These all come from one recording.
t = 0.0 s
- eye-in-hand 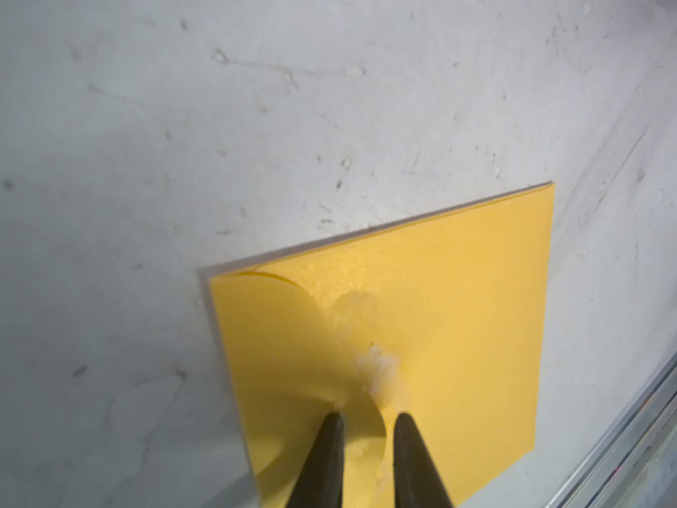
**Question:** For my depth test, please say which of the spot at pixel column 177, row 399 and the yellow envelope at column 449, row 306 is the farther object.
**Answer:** the yellow envelope at column 449, row 306

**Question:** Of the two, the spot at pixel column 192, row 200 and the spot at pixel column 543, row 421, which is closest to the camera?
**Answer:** the spot at pixel column 192, row 200

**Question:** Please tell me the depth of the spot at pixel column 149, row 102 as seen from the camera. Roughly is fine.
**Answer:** 64 millimetres

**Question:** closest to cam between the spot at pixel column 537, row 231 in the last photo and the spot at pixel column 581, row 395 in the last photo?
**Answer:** the spot at pixel column 537, row 231 in the last photo

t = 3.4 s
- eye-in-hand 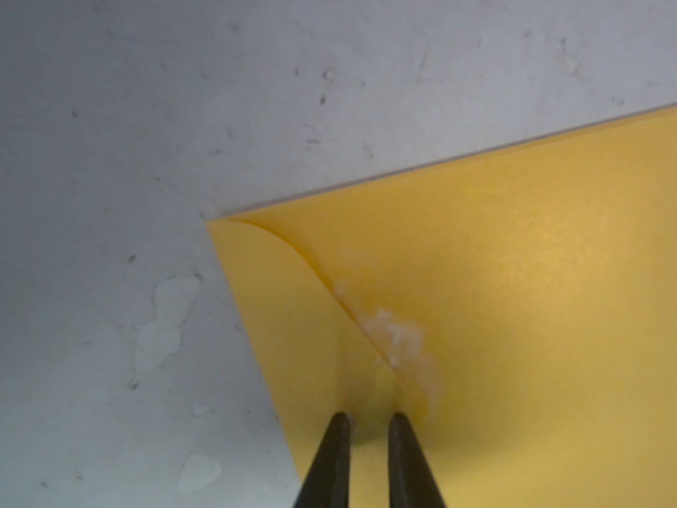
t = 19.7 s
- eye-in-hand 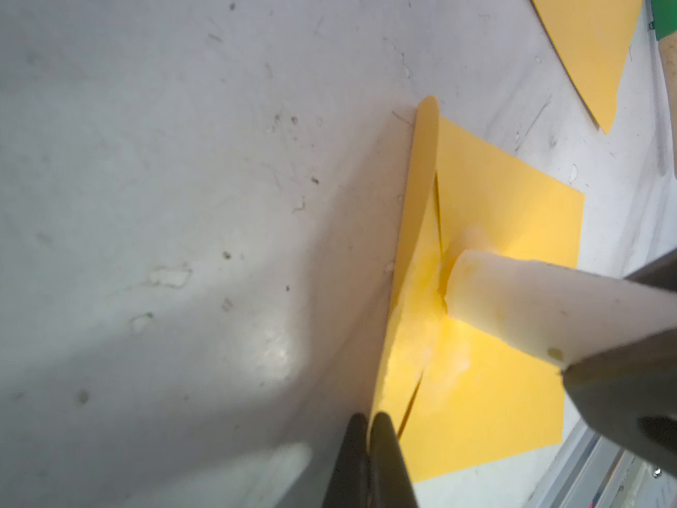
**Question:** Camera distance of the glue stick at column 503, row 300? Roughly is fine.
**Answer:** 94 millimetres

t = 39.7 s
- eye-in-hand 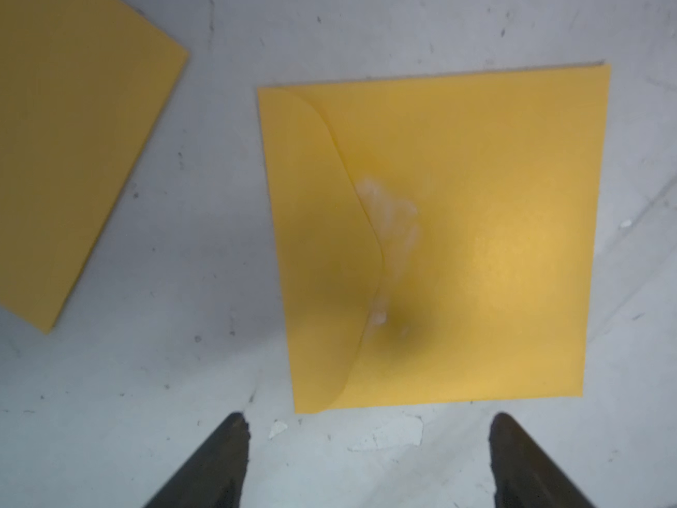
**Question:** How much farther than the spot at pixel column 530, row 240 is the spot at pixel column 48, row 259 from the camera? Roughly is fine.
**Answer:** 20 millimetres

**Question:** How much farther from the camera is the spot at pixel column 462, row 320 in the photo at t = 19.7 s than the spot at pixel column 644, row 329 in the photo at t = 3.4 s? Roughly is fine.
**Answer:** 32 millimetres

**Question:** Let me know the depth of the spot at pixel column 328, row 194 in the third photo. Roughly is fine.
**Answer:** 92 millimetres

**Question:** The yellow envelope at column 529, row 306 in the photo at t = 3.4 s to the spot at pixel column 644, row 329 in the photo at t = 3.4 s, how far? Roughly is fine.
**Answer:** 29 millimetres

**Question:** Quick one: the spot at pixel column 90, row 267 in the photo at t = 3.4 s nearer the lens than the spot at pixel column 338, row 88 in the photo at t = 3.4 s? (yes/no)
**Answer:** no

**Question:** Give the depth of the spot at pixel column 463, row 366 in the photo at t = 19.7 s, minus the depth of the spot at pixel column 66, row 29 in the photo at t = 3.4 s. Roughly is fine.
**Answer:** 43 millimetres

